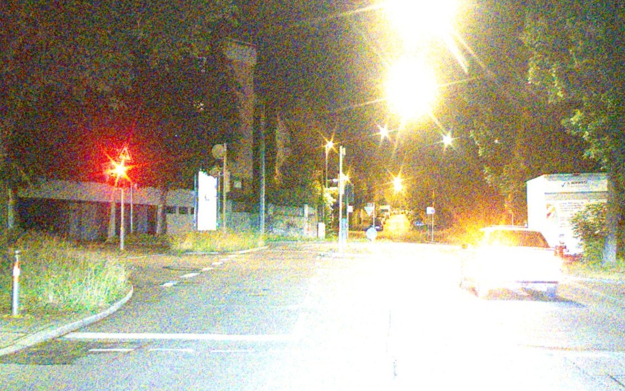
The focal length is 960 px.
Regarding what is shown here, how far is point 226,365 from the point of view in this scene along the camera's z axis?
34.0ft

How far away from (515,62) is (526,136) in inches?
128

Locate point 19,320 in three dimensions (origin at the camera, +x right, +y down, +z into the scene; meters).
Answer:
(-4.00, 1.64, 13.79)

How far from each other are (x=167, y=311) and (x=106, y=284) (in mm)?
1175

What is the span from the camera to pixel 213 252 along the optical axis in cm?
3798

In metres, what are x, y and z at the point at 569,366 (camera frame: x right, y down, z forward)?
(2.77, 1.76, 10.14)

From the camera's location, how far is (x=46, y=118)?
42859mm

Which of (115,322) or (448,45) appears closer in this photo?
(115,322)

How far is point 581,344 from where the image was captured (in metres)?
12.3

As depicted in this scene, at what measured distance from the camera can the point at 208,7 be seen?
2296 centimetres

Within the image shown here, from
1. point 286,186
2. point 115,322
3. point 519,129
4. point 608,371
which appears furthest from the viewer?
point 286,186

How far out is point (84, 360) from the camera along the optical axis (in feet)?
35.7

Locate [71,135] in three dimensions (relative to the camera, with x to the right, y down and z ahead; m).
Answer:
(-10.99, -2.62, 45.92)

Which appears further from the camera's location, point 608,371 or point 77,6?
point 77,6

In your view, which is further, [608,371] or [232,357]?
[232,357]

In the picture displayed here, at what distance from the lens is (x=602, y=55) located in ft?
81.3

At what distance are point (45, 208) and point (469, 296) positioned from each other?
47.4 metres

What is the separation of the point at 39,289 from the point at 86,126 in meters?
31.1

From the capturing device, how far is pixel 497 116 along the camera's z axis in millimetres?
42869

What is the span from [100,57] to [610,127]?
1360 cm

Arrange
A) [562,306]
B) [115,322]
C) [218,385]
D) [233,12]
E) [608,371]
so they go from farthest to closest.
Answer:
1. [233,12]
2. [562,306]
3. [115,322]
4. [608,371]
5. [218,385]

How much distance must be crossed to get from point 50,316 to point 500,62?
30981 millimetres

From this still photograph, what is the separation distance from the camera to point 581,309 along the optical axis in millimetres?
17085
